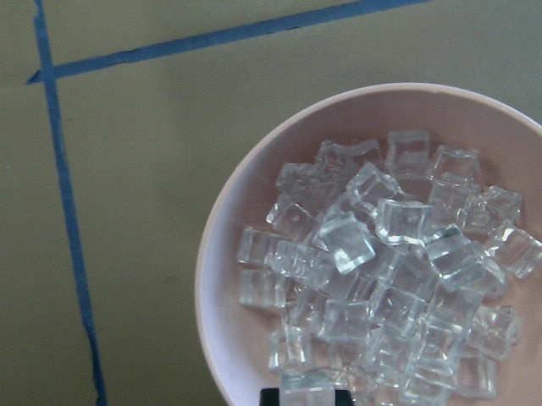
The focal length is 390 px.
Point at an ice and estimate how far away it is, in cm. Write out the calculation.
Pixel: (401, 220)
Edge pixels: (376, 220), (424, 225)
Size in the image = sqrt((424 - 376)**2 + (225 - 220)**2) = 48 px
Real size ~ 2.6 cm
Depth = focal length * real size / size in the image = 390 * 2.6 / 48 = 21.1 cm
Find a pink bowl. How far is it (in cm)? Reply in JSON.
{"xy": [460, 117], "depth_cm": 19.8}
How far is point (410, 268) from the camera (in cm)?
21.7
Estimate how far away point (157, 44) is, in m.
0.296
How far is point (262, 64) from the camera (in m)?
0.289
